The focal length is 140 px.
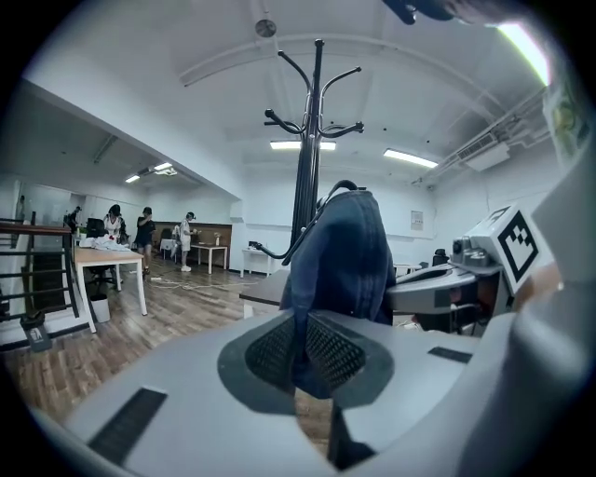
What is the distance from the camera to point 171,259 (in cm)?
371.7

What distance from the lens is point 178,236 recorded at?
3307 millimetres

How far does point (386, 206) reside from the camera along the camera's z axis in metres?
3.29

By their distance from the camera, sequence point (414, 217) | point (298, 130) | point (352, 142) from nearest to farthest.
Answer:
point (298, 130), point (352, 142), point (414, 217)

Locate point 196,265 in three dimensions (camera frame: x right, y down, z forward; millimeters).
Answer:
(-3227, 871, 3788)

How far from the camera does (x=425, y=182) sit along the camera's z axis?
10.031 ft

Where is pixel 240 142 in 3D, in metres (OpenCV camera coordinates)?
(-1.381, -2.286, 2.809)

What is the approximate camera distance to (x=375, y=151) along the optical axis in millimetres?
2711

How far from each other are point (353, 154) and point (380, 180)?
1051mm

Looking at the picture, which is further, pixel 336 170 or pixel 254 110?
pixel 336 170

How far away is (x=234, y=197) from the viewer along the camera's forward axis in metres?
3.49

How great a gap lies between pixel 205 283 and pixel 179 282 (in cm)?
55.6

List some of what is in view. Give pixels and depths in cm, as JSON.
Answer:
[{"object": "coat stand", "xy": [313, 140], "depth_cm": 31.2}]

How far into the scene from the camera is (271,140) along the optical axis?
2.78 m

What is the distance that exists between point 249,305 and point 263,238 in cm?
311.8

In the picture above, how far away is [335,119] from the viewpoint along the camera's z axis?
2.14 m

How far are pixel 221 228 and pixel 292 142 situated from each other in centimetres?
317.2
